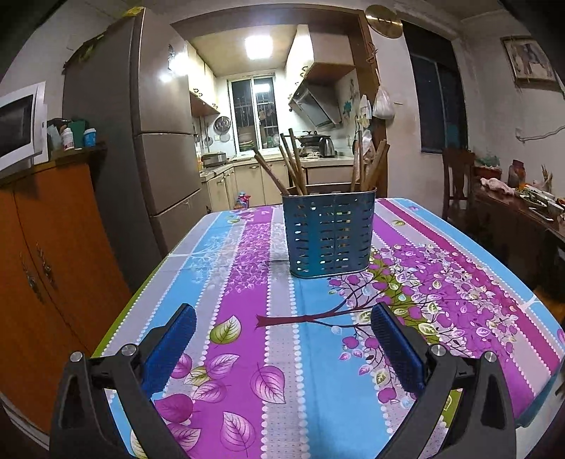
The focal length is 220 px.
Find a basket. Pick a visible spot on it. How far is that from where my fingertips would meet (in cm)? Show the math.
Where the fingertips would meet: at (281, 297), depth: about 13.1 cm
Basket: at (328, 224), depth: about 32.3 cm
Ahead = object depth - fingertip depth = 32.3 - 13.1 = 19.2 cm
Right of the fingertips: about 7.1 cm
Down from the fingertips: about -5.9 cm
Distance = sqrt(ahead^2 + right^2 + down^2) = sqrt(19.2^2 + 7.1^2 + (-5.9)^2) = 21.3 cm
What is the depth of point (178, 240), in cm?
95.0
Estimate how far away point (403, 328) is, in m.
0.081
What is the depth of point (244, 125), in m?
3.230
